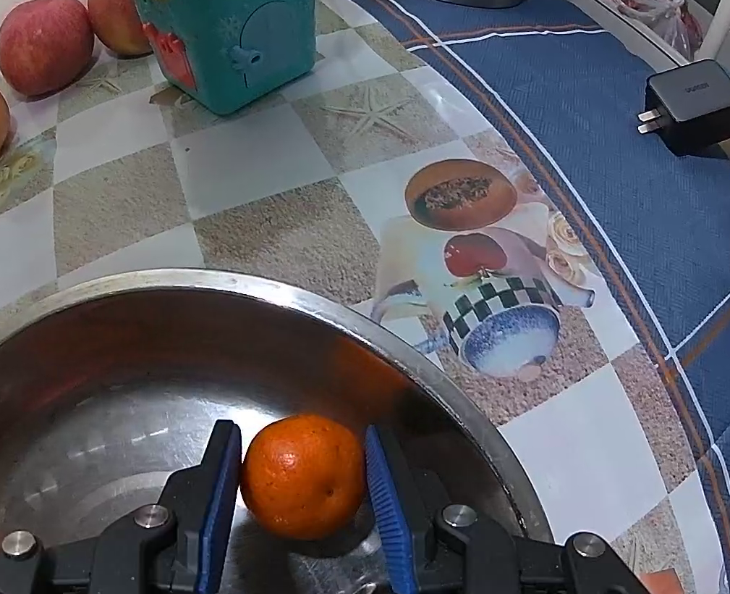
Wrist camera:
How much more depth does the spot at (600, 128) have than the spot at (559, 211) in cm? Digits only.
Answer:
3.8
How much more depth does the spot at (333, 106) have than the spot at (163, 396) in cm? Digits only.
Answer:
7.5
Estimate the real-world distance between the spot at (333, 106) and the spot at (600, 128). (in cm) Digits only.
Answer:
16.0
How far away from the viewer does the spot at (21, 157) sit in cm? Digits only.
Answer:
19.8
